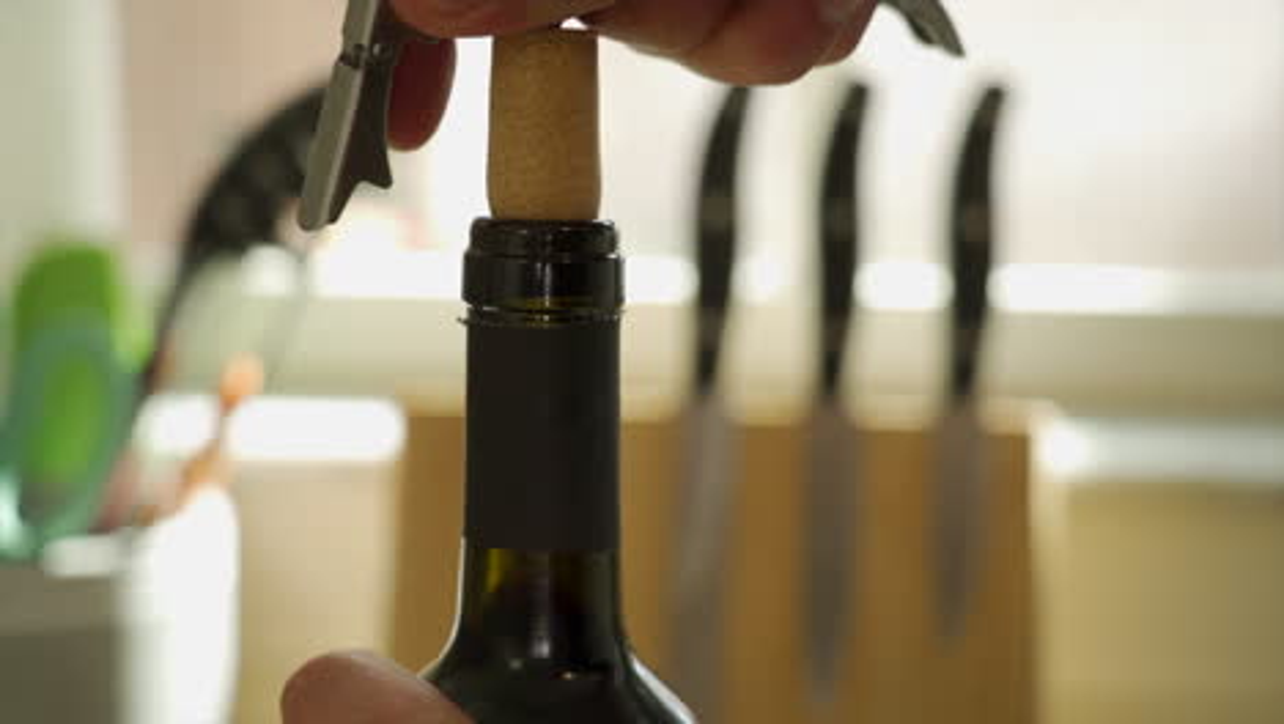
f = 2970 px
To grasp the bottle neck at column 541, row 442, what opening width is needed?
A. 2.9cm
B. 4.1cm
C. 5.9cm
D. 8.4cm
A.

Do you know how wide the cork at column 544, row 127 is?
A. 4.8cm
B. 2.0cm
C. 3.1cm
B.

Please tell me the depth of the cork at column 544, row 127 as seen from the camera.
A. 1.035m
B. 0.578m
B.

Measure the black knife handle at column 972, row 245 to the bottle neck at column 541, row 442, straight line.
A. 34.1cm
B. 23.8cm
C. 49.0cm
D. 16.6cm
C.

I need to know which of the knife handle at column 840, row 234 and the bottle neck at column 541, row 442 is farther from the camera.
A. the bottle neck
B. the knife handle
B.

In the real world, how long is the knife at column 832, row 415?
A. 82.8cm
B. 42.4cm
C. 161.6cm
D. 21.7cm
D.

